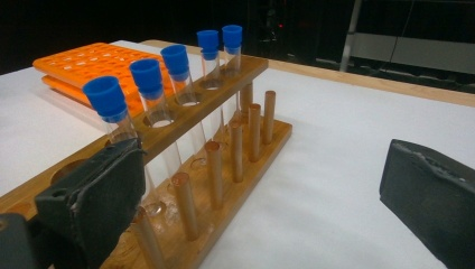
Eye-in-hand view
Turning the photo upside down by spinning it 180 degrees, on which side would the blue cap at column 103, row 91 appear, left or right? Answer: Right
Suppose the lens faces north horizontally: is the blue cap at column 103, row 91 more to the west or east of the image centre? Answer: West
